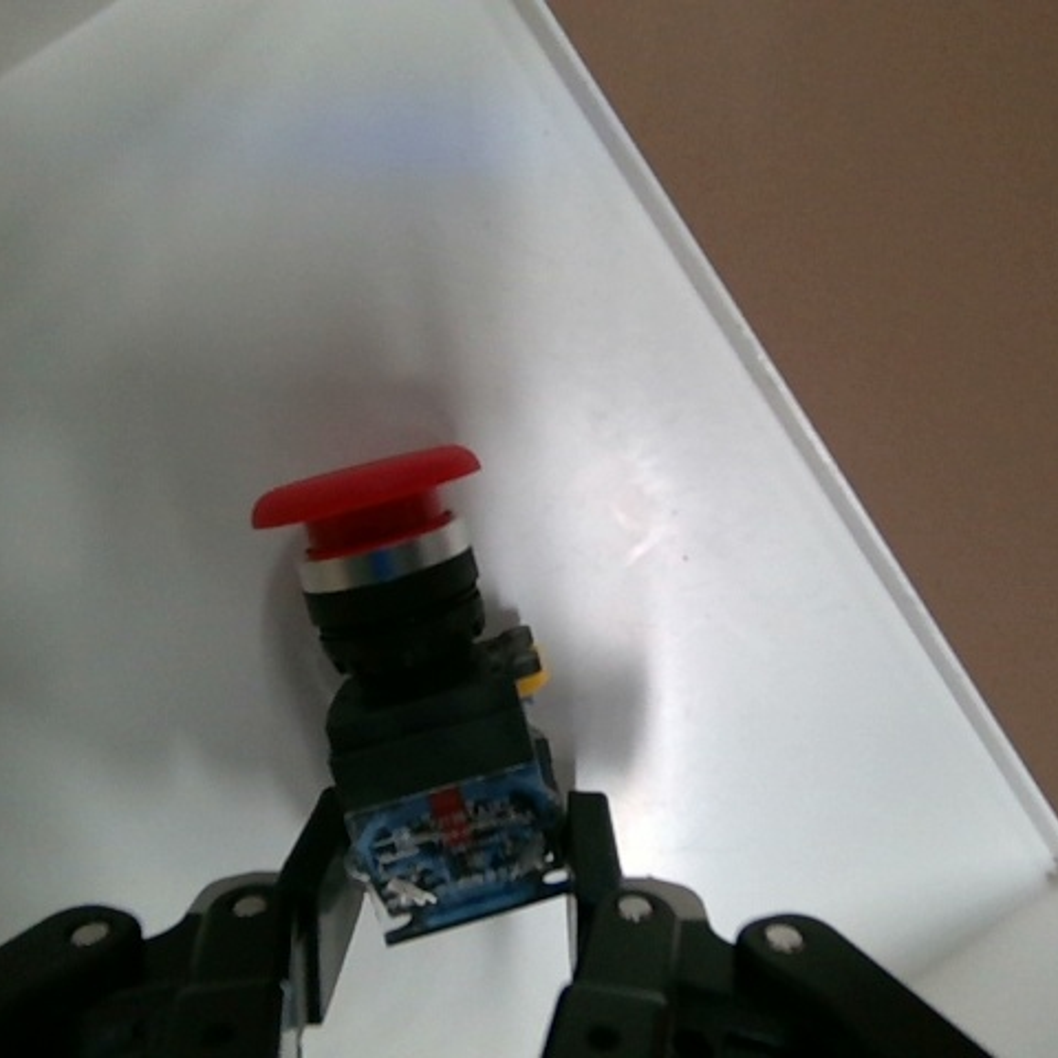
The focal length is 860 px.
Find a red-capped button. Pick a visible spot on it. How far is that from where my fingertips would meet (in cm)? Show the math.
Where the fingertips would meet: pixel (469, 843), depth ≈ 16.4 cm
Red-capped button: pixel (371, 505), depth ≈ 14.0 cm
Forward = object depth - fingertip depth = 14.0 - 16.4 = -2.4 cm
Right of the fingertips ≈ -1.4 cm
Down from the fingertips ≈ -6.4 cm
Straight-line distance = √(forward² + right² + down²) = √((-2.4)² + (-1.4)² + (-6.4)²) = 7.0 cm
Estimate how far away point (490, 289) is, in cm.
16.1
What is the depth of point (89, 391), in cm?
15.8
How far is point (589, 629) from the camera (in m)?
0.169
